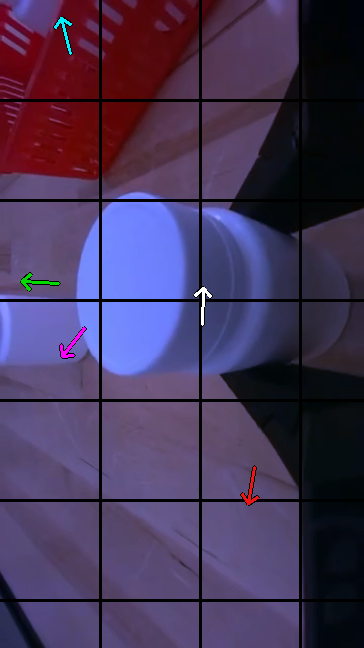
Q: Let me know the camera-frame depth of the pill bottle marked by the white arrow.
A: About 54 millimeters.
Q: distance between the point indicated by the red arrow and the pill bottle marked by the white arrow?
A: About 102 millimeters.
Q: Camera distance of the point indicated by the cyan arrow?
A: About 118 millimeters.
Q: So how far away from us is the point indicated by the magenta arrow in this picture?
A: About 197 millimeters.
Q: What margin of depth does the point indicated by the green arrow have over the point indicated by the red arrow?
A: About 167 millimeters.
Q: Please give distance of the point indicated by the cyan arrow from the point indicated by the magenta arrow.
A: About 154 millimeters.
